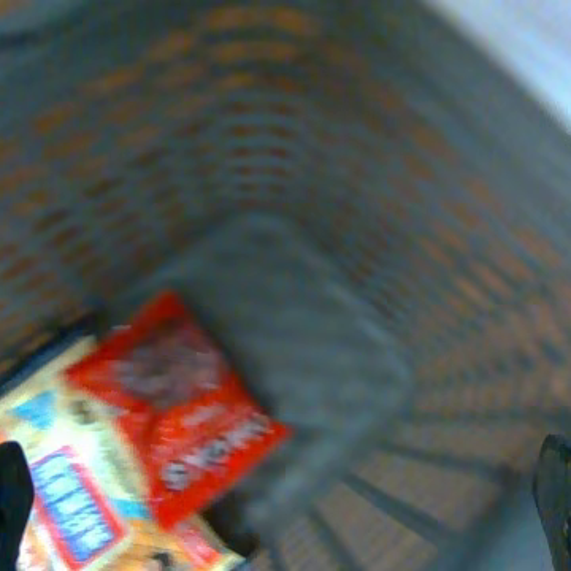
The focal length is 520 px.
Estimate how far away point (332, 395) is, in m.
0.439
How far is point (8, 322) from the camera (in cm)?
36.8
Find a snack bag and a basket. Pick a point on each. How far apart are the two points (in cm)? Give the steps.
Snack bag: at (156, 373), depth ≈ 42.0 cm
Basket: at (449, 230), depth ≈ 29.8 cm
Difference across the image ≈ 22.6 cm
Depth difference = 42.0 - 29.8 = 12.2 cm
Distance = sqrt(difference across the image^2 + depth difference^2) = sqrt(22.6^2 + 12.2^2) = 25.7 cm
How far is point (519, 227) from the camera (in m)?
0.250
